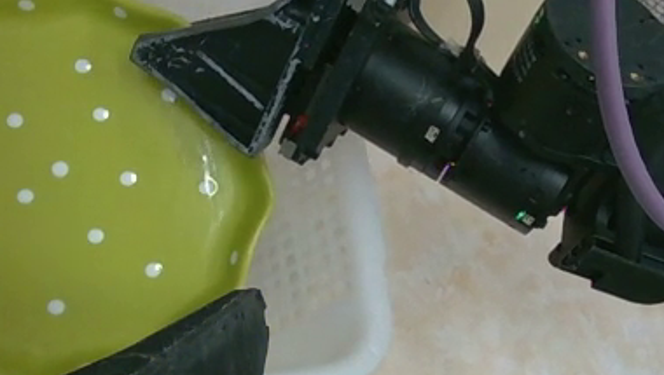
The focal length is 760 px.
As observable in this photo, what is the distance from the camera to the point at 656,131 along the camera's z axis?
29.2 centimetres

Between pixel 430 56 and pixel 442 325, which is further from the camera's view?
pixel 442 325

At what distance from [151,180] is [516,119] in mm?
192

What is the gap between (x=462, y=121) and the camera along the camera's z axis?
0.330 m

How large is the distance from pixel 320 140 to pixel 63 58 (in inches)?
5.69

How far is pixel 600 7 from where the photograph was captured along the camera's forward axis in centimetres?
23.7

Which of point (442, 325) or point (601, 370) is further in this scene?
point (601, 370)

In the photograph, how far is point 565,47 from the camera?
0.884ft

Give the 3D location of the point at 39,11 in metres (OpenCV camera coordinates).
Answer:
(-0.139, -0.086, 0.404)

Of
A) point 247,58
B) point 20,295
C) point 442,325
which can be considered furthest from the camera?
point 442,325

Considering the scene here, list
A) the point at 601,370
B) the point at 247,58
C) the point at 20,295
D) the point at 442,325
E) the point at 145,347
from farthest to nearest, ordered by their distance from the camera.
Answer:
the point at 601,370, the point at 442,325, the point at 20,295, the point at 247,58, the point at 145,347

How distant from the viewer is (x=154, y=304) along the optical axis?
39.8 centimetres

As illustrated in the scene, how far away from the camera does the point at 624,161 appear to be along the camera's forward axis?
0.259 metres

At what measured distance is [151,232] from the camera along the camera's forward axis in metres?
0.401

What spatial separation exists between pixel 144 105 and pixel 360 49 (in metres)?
0.134

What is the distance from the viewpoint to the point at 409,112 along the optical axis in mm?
334

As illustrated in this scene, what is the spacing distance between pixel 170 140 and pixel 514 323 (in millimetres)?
285

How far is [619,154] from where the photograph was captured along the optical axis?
25.8 centimetres

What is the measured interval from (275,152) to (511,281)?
21.9 centimetres

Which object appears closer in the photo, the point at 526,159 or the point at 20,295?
the point at 526,159

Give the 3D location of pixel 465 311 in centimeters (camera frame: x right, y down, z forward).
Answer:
(9.6, 8.9, 53.3)

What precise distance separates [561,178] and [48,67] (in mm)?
257

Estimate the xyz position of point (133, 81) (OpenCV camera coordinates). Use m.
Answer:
(-0.097, -0.053, 0.407)
